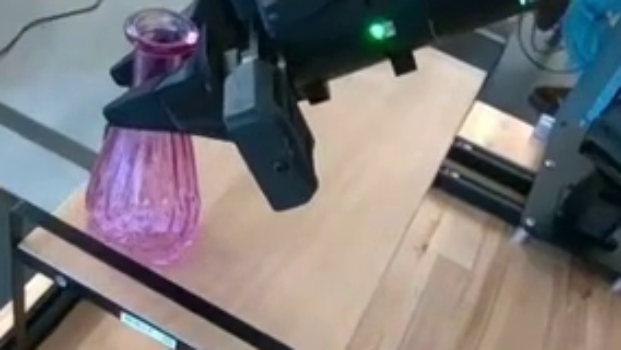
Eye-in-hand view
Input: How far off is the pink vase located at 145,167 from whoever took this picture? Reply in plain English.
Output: By my estimate, the pink vase located at 145,167 is 15.4 inches from the camera.
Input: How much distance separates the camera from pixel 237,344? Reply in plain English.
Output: From where the picture was taken, pixel 237,344 is about 14.4 inches away.
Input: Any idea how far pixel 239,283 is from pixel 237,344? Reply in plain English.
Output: The segment joining pixel 239,283 and pixel 237,344 has a length of 2.4 inches.
